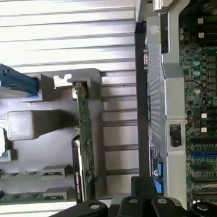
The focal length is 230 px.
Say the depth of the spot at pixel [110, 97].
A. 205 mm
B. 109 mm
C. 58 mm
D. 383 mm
D
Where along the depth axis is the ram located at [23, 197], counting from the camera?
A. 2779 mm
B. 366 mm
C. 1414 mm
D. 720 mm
B
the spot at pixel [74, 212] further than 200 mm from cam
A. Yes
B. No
B
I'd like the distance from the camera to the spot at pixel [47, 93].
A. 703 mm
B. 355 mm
B
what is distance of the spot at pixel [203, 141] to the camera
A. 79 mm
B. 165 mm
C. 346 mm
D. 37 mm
C
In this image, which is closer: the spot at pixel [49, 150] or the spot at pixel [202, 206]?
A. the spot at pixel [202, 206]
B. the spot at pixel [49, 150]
A
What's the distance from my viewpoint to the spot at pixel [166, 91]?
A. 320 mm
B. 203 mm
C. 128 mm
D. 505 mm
B
